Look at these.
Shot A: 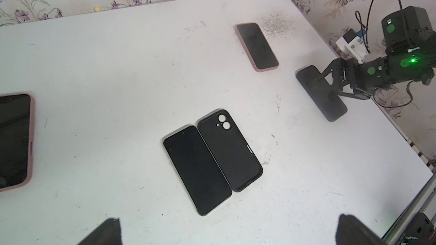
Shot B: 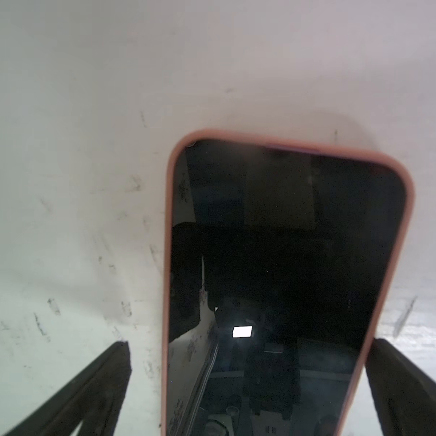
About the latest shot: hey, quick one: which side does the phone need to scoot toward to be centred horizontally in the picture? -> Left.
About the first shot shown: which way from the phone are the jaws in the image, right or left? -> Right.
